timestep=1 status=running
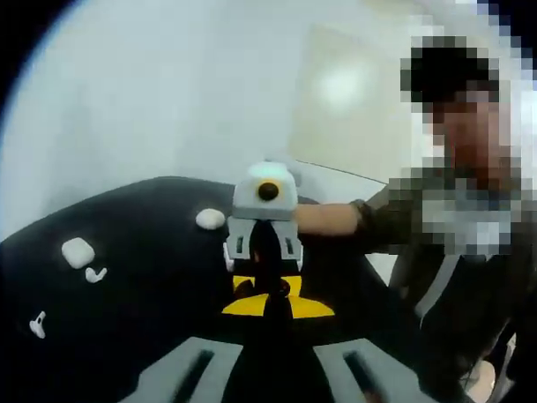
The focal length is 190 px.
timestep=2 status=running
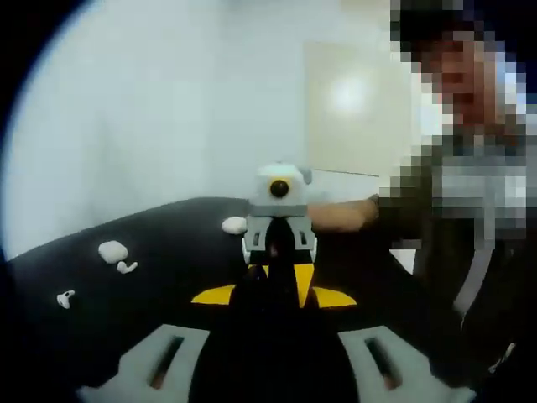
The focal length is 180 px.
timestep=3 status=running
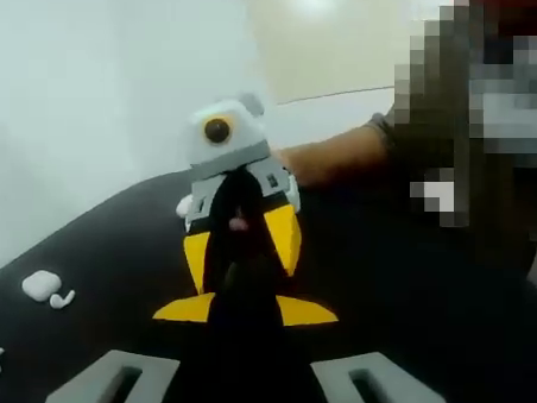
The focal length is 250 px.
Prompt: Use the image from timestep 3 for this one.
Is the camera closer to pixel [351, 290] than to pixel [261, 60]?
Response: Yep.

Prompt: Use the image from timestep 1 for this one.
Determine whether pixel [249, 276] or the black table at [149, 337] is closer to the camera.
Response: The black table at [149, 337].

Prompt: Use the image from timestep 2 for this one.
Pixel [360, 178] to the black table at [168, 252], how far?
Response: About 0.787 m.

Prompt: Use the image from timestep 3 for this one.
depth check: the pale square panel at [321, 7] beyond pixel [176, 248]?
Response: Yep.

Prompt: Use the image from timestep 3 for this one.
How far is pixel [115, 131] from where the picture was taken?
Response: About 0.717 m.

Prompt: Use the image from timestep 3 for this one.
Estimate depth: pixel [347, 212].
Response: About 0.269 m.

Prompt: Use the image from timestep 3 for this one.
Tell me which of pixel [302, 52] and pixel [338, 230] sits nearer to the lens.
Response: Pixel [338, 230].

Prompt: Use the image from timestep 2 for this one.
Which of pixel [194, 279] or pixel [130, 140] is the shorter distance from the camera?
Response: Pixel [194, 279].

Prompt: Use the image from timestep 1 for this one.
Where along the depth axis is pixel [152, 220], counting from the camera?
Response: About 0.305 m.

